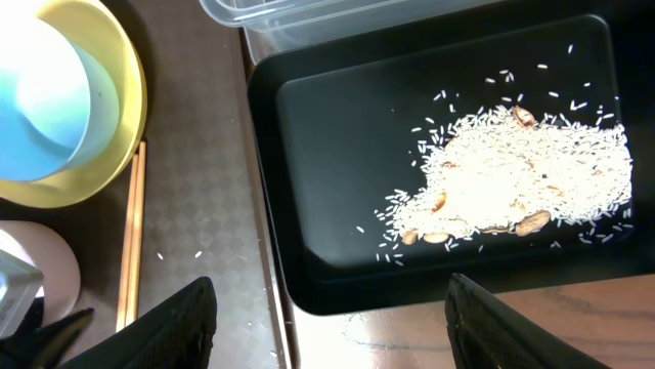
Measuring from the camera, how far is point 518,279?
23.4cm

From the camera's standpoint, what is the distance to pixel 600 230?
0.25 meters

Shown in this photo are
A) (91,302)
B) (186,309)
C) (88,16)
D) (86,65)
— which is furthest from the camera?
(91,302)

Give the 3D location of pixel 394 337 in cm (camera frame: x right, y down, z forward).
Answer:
(5.8, 12.9, 27.5)

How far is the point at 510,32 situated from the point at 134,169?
0.32 meters

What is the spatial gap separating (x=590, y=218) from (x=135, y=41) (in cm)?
38.6

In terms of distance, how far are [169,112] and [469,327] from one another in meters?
0.27

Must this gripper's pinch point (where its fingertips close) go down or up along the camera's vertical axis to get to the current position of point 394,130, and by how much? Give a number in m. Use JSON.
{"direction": "up", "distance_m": 0.075}

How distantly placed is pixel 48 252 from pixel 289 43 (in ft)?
0.86

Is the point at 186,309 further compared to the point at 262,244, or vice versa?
the point at 262,244

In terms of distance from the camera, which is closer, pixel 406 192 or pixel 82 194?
pixel 406 192

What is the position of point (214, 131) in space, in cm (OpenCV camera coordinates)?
(-9.1, -4.2, 27.4)

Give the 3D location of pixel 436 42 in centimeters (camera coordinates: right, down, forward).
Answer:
(8.2, -10.3, 24.1)

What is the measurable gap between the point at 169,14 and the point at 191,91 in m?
0.07

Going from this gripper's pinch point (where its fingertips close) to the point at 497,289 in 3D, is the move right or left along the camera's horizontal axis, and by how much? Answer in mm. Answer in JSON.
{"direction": "right", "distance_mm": 118}

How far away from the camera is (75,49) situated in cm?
23.4

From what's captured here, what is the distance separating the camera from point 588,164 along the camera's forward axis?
0.796ft

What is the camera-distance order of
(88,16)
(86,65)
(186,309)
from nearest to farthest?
(186,309) < (86,65) < (88,16)

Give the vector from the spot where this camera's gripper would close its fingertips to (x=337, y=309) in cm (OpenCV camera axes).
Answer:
(1.0, 5.7, 14.7)

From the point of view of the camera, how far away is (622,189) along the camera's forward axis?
0.24 meters

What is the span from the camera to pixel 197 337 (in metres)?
0.08

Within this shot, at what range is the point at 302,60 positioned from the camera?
0.778 ft

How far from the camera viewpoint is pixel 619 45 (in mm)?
231

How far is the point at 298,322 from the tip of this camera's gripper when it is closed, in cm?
20.7

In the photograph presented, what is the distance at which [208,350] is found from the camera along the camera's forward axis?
0.295ft

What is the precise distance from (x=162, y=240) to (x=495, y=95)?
29.6 cm
